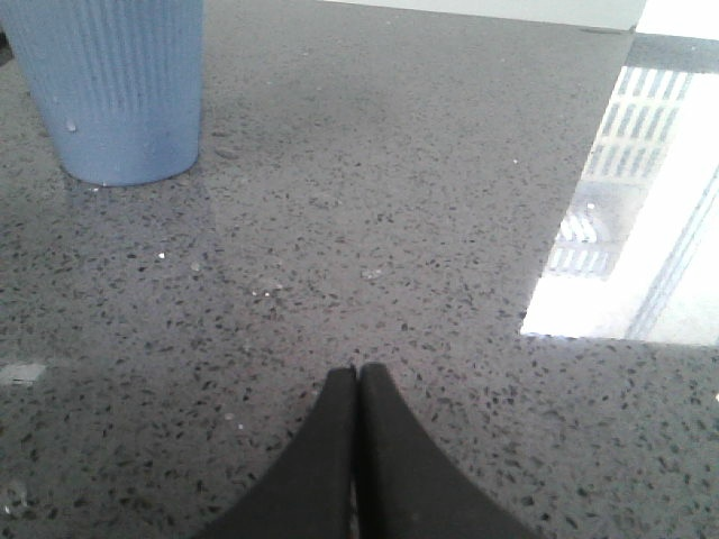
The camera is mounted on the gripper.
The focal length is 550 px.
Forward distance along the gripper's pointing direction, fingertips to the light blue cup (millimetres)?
Around 106 millimetres.

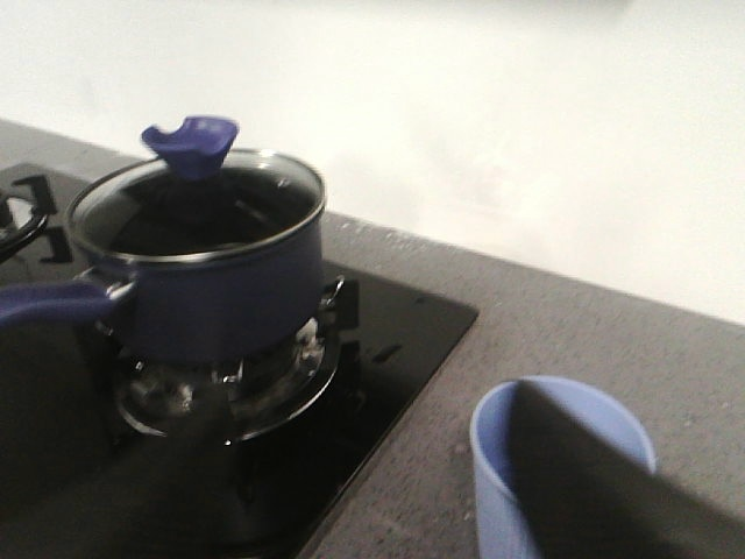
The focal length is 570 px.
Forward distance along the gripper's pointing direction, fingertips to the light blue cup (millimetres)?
Around 106 millimetres.

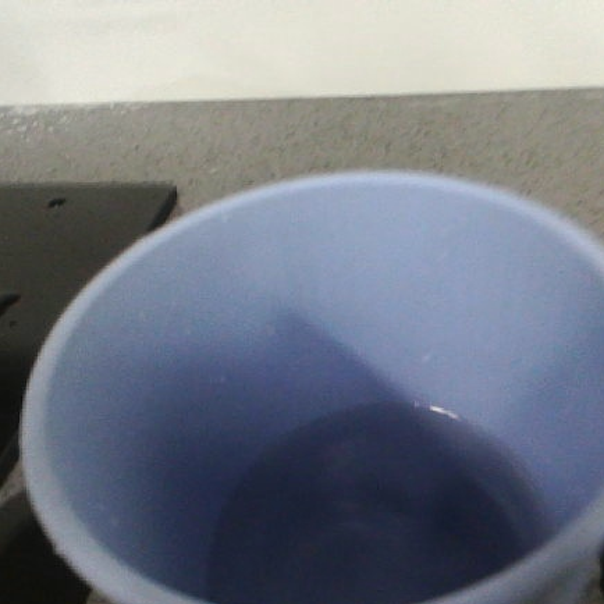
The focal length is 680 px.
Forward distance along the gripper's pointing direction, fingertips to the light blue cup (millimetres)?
Around 23 millimetres.

